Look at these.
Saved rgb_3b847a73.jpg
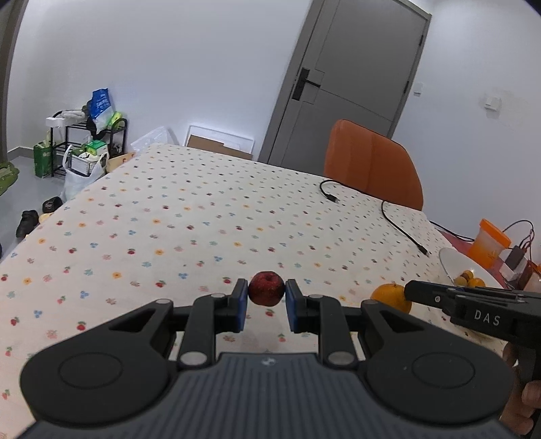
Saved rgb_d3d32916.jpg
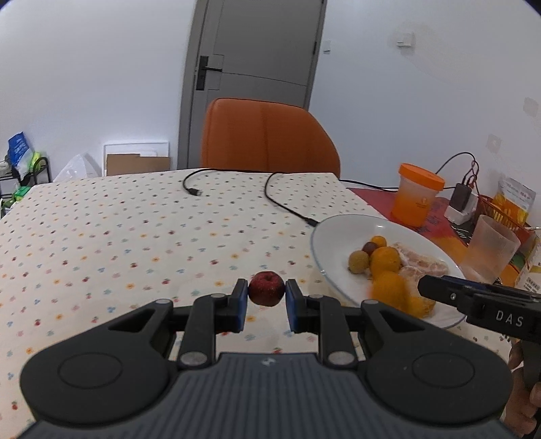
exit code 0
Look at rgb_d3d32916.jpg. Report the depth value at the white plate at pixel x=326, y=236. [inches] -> 11.7 inches, roughly.
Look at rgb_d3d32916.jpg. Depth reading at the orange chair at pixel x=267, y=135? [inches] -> 28.0 inches.
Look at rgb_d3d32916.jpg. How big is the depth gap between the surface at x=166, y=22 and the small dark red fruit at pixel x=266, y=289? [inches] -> The surface at x=166, y=22 is farther by 37.9 inches.
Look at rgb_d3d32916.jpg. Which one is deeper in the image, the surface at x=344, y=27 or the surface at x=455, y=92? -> The surface at x=344, y=27 lies farther out.
